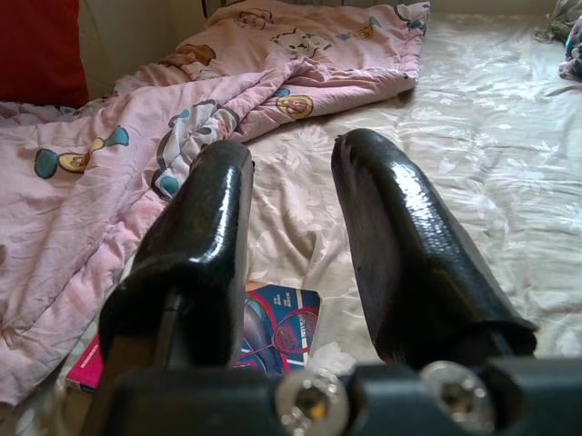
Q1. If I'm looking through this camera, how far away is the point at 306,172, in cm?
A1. 59.4 centimetres, roughly.

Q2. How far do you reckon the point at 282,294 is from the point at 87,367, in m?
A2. Estimated: 0.197 metres.

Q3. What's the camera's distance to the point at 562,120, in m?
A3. Roughly 0.710 metres.

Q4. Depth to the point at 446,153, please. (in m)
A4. Around 0.633 metres.

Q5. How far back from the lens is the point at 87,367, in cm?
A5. The point at 87,367 sits about 34.2 centimetres away.

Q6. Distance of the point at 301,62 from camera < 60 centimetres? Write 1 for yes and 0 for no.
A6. 0

